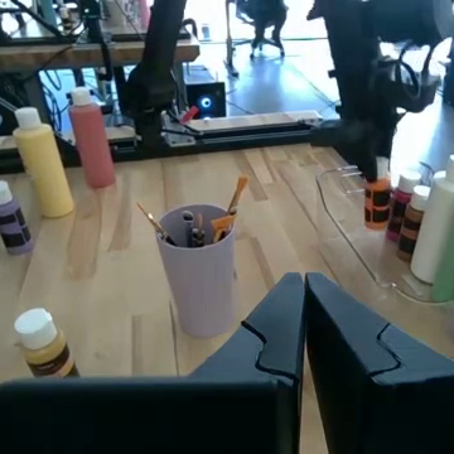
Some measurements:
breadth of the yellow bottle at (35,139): 4.7 centimeters.
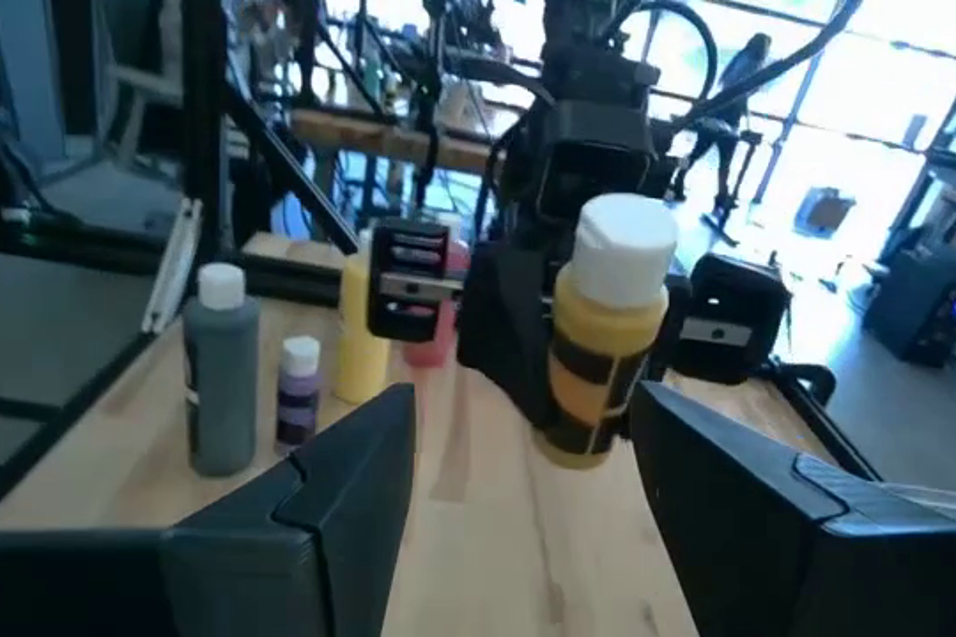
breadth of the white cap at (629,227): 2.5 centimeters.
